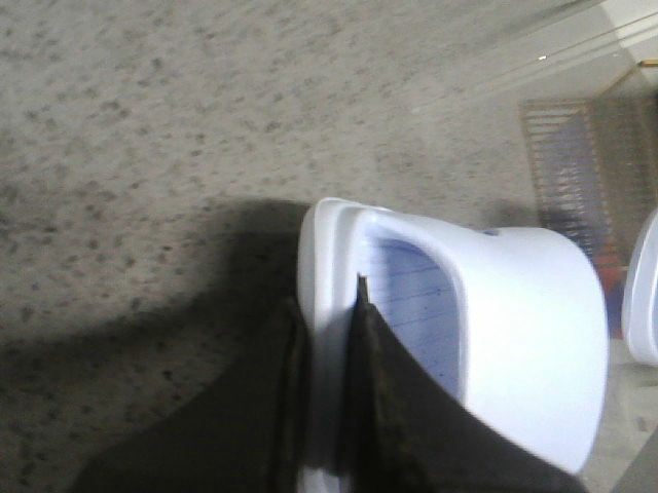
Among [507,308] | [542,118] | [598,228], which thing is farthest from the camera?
[598,228]

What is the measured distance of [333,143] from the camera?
198 mm

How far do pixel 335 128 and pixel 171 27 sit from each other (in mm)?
73

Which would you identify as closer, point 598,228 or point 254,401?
point 254,401

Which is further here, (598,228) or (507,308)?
(598,228)

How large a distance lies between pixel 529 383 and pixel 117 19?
0.165m

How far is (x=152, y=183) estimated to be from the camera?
0.134m

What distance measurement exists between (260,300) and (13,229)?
0.068m

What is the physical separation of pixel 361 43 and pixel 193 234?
13.4 cm

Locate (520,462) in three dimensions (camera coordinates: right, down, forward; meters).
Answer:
(0.023, 0.029, 0.062)

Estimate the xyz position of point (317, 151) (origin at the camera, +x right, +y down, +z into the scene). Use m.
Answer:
(-0.005, -0.027, 0.189)

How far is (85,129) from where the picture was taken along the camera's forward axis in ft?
0.404

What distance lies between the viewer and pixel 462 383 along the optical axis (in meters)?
0.151

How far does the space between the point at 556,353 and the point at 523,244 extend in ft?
0.137

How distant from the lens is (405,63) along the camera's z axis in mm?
259

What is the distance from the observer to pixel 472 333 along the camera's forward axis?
15.1 centimetres

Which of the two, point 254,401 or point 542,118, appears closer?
point 254,401

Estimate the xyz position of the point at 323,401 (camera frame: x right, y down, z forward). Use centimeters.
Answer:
(-0.1, 3.9, 11.2)

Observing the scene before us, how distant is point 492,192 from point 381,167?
0.119 m

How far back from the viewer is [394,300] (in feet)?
0.548

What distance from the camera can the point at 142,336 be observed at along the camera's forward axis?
0.402 ft

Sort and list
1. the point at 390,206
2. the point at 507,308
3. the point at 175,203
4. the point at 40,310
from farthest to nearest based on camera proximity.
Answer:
the point at 390,206, the point at 507,308, the point at 175,203, the point at 40,310

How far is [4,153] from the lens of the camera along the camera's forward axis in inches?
4.27
